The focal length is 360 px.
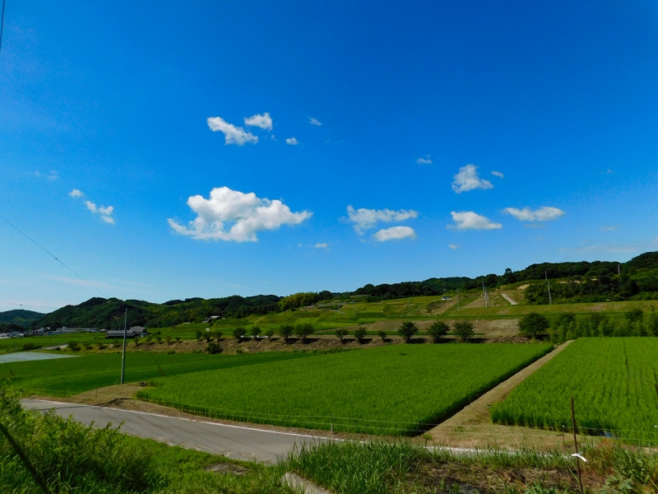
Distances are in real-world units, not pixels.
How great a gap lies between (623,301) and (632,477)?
9120cm

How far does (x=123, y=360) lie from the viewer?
30.2 metres

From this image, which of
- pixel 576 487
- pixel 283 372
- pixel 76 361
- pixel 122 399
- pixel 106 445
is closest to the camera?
pixel 576 487

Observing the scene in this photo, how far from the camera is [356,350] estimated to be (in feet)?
194

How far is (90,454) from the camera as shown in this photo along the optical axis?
704 centimetres

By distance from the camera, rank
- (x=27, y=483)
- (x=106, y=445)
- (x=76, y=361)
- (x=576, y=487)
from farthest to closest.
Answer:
1. (x=76, y=361)
2. (x=106, y=445)
3. (x=576, y=487)
4. (x=27, y=483)

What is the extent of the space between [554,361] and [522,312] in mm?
50457

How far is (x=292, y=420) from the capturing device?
1756cm

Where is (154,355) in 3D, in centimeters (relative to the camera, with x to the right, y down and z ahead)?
(-3279, 2029, 6806)

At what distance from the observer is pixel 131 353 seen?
7231 centimetres

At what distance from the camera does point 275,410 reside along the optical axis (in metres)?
19.5

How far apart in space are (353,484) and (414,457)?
216 cm

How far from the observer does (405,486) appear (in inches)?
242

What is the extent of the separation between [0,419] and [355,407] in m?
15.7

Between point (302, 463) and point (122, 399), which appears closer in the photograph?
point (302, 463)

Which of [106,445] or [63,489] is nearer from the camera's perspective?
[63,489]

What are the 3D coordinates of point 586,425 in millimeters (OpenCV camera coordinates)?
(10661, 7362, 15000)

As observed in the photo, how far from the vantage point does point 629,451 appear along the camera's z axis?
675 centimetres

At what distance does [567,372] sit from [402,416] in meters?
18.6

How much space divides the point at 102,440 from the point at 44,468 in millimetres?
1384

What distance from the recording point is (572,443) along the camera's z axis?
11797mm

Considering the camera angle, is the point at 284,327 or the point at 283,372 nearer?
the point at 283,372

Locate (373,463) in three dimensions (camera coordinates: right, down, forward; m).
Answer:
(0.85, 4.09, 6.85)
